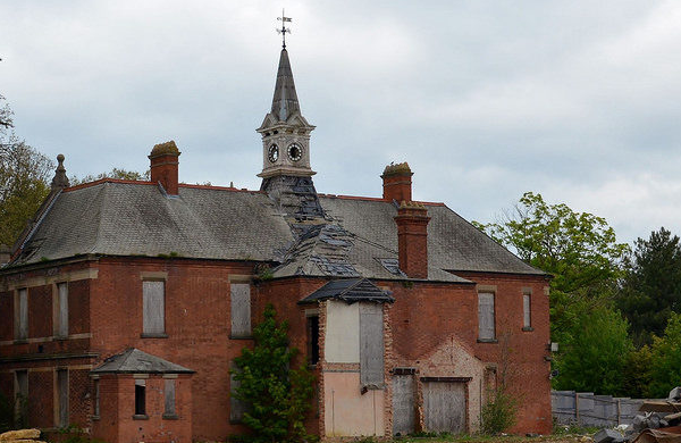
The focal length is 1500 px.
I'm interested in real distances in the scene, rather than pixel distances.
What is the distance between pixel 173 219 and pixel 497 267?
13.2 m

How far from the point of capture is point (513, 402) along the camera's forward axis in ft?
178

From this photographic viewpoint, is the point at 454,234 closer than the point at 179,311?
No

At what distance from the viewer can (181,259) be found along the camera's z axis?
50.0 m

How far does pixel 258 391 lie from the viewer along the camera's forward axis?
49.8 m

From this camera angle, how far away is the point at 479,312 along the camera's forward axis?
5620 centimetres

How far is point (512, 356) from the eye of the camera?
56.5m

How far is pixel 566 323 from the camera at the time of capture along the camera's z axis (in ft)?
241

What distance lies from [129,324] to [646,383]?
1204 inches

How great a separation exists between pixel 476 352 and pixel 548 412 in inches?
179

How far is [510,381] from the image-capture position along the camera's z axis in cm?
5607

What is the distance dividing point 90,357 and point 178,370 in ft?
9.47

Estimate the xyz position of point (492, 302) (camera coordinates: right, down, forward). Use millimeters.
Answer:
(5738, 3073, 56888)

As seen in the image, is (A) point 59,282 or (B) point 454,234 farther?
(B) point 454,234

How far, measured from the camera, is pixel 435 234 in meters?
58.3

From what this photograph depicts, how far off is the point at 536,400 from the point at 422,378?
662cm

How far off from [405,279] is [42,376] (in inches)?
506

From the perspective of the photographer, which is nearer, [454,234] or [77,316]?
[77,316]

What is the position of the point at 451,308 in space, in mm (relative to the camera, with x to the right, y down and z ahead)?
(3951, 3100, 53631)

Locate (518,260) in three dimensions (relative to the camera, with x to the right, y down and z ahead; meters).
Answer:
(6.94, 1.53, 58.68)

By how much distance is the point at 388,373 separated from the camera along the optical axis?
4965cm
